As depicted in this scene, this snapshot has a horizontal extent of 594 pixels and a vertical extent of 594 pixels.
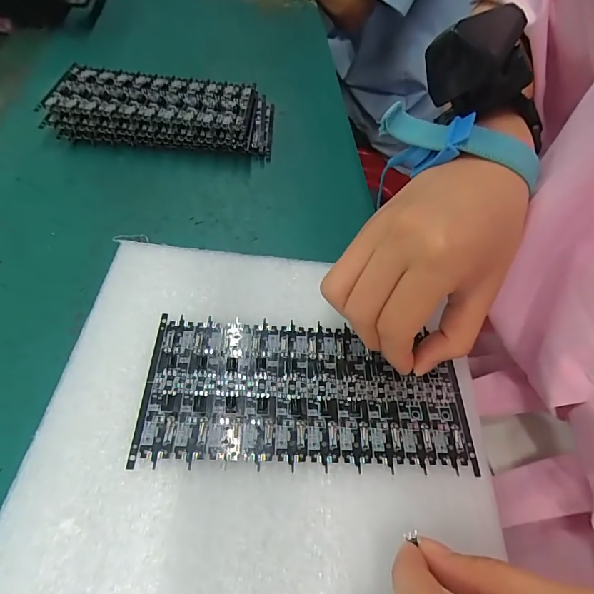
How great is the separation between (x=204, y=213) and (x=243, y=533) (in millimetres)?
210

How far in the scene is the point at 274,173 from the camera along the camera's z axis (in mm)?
326

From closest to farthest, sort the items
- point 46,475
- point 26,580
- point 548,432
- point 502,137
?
1. point 26,580
2. point 46,475
3. point 502,137
4. point 548,432

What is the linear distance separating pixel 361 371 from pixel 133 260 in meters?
0.157

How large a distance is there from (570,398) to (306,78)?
451 mm

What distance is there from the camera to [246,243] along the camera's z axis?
0.281 m

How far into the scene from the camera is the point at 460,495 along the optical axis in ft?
0.606

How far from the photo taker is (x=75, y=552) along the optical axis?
0.531 ft

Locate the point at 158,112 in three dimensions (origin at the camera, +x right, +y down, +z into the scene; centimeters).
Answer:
(-11.2, -14.9, 32.1)

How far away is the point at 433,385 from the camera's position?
0.706 ft

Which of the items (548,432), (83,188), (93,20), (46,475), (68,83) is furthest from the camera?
(93,20)

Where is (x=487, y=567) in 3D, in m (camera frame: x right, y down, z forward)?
(0.067, 0.095, 0.140)

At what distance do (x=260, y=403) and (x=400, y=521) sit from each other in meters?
0.082

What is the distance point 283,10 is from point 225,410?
0.518m

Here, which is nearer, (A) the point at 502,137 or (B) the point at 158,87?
(A) the point at 502,137

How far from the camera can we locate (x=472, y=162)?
19.4 cm

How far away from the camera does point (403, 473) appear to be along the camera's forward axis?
188mm

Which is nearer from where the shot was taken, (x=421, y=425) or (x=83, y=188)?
(x=421, y=425)

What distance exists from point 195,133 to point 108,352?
0.195m

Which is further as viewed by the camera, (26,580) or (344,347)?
(344,347)

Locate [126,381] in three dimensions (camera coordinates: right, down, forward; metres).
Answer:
(-0.088, 0.044, 0.205)

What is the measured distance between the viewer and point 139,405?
19.9 cm

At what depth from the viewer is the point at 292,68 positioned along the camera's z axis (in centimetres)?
47.8
